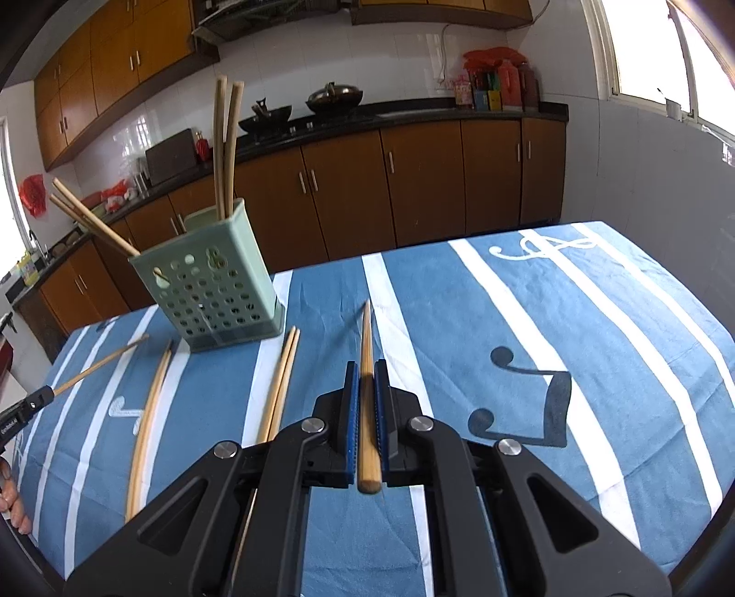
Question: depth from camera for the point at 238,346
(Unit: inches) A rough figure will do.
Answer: 12 in

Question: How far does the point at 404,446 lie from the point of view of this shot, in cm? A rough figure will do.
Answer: 7 cm

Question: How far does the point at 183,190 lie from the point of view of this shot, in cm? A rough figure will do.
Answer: 116 cm

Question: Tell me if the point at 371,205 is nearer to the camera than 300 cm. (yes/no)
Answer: yes

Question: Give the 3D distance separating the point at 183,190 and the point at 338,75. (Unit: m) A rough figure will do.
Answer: 1.17 m

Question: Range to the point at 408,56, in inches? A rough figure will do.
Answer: 52 in

